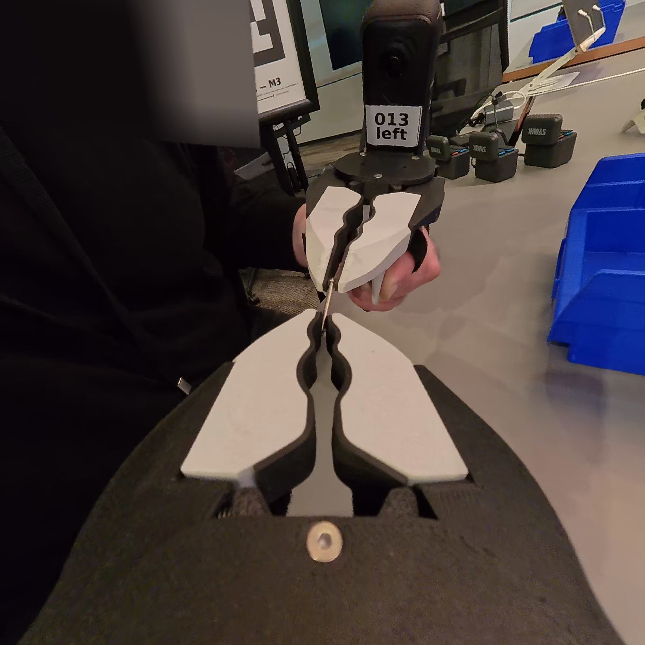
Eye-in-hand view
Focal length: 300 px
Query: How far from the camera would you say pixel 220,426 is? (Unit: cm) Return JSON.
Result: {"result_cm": 7.4}
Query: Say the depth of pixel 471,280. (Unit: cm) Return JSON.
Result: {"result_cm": 38.5}
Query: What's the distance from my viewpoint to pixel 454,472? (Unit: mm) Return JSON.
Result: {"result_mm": 64}
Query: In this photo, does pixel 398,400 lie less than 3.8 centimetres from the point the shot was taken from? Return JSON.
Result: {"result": false}
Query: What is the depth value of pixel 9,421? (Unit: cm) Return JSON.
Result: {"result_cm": 18.0}
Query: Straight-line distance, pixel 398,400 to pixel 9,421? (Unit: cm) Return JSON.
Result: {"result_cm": 23.5}
